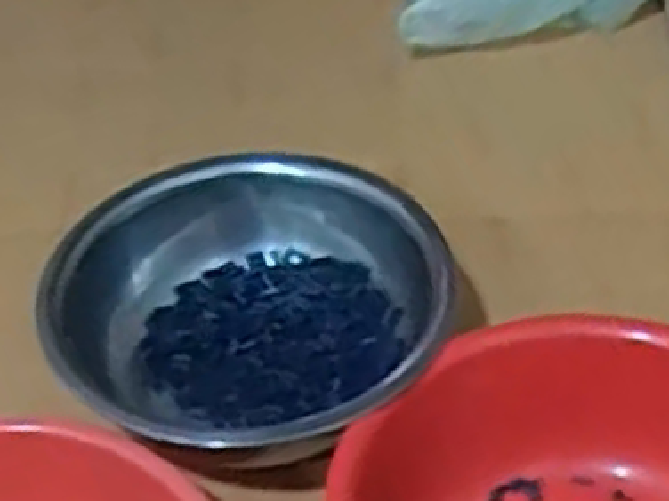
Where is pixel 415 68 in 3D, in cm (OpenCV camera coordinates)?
(8.4, -19.2, 131.4)

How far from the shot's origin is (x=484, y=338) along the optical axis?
0.92 m

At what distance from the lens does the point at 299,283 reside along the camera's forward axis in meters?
1.09

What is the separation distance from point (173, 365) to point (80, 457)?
185 millimetres

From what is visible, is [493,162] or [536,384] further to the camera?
[493,162]

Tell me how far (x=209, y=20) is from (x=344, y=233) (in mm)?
426

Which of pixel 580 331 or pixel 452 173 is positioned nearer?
pixel 580 331

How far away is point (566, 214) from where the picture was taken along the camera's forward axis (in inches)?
48.07

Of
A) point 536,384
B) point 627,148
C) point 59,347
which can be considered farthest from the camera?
point 627,148

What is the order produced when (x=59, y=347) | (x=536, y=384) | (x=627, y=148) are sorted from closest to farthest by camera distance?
(x=536, y=384), (x=59, y=347), (x=627, y=148)

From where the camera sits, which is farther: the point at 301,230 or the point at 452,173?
the point at 452,173

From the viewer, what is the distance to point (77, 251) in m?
1.03

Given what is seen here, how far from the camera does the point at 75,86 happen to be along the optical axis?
135.7 cm

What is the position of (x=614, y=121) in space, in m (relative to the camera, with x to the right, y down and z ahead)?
(0.280, -0.129, 1.266)

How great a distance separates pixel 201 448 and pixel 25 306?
318 mm

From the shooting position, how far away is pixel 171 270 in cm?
106.2

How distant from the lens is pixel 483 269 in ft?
4.03

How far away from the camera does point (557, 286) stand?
121.4 centimetres

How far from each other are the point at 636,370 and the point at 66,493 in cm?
42.6

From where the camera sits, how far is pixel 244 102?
1.33 m

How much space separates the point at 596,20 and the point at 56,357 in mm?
681

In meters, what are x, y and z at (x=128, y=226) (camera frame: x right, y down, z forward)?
(-0.182, -0.021, 1.078)

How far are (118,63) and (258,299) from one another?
1.320 feet
